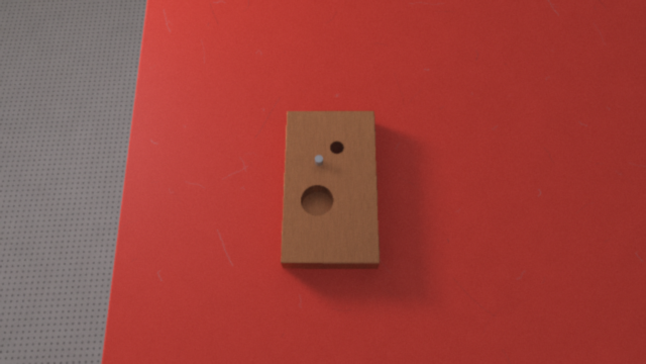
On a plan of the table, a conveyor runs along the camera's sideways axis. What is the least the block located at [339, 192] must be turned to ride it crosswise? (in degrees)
4°
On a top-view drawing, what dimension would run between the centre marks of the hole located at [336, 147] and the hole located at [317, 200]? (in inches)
2 inches
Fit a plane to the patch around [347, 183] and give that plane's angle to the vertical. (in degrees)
90°
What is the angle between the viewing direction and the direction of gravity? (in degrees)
22°
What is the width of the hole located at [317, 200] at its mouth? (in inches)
1 inch
